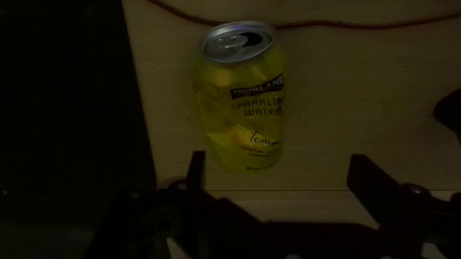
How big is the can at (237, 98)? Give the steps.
True size ≈ 12.5 cm
Endpoints: (235, 170), (241, 21)
Size in the image = √((241 - 235)² + (170 - 21)²) = 149 px
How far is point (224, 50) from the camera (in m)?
0.178
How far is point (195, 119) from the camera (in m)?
0.271
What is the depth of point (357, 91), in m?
0.254
